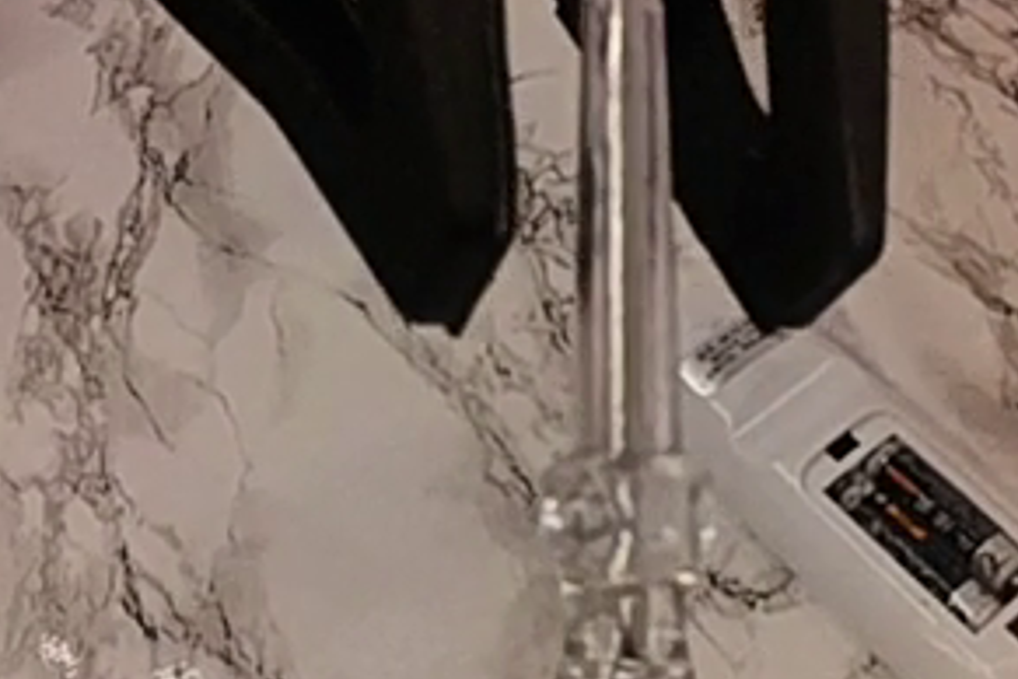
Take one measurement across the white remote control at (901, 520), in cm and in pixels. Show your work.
Actual size ≈ 4.2 cm
Opposite edges: (826, 607), (957, 457)
Size in the image = sqrt((957 - 826)^2 + (607 - 457)^2) = 199 px
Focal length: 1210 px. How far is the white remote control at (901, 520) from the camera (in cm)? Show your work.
Distance from the camera = focal length * actual size / size in the image = 1210 * 4.2 / 199 = 25.5 cm
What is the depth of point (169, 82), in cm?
40.8
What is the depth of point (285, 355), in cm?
32.2
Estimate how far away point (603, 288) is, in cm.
9.5
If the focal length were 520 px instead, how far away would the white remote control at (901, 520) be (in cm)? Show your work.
Distance from the camera = focal length * actual size / size in the image = 520 * 4.2 / 199 = 11.0 cm
